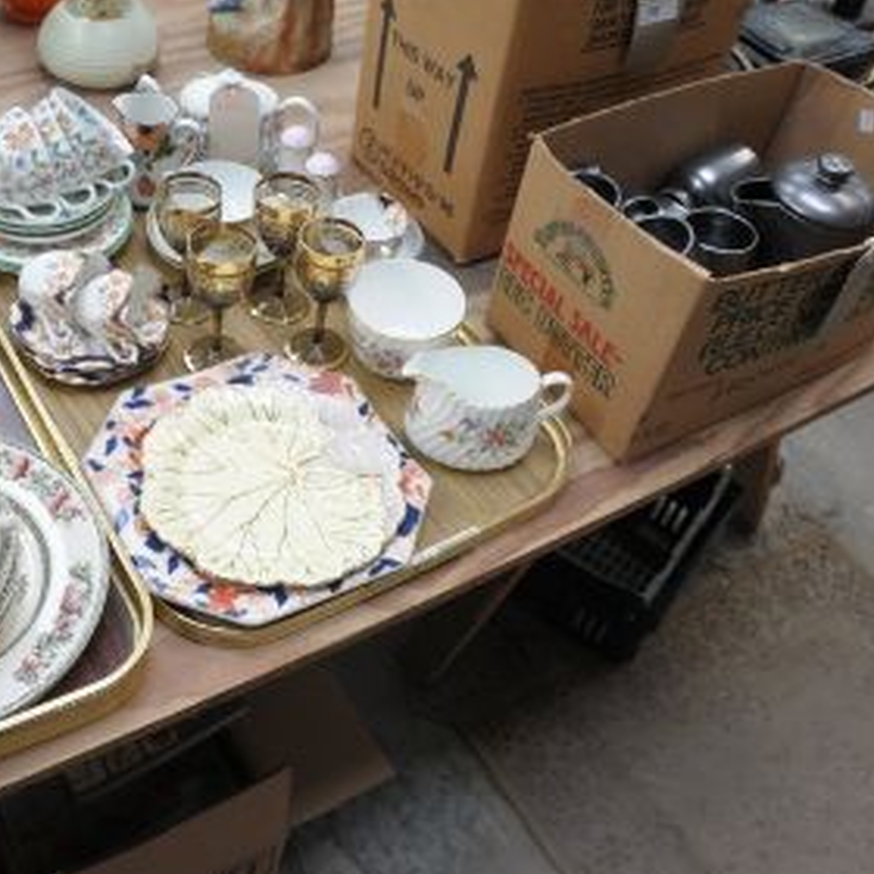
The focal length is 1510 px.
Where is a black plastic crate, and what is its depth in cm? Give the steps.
Location: (628, 569)
Edges: (550, 622), (738, 485)
Size in the image = sqrt((738 - 550)**2 + (622 - 485)**2) = 233 px
Actual size ~ 24.9 cm
Distance from the camera = focal length * actual size / size in the image = 1510 * 24.9 / 233 = 161.4 cm
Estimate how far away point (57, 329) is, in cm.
117.2
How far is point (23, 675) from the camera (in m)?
0.991
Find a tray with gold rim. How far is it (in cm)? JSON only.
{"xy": [92, 407], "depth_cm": 115.4}
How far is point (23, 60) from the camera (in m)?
1.476
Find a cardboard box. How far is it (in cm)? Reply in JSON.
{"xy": [525, 54], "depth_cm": 115.9}
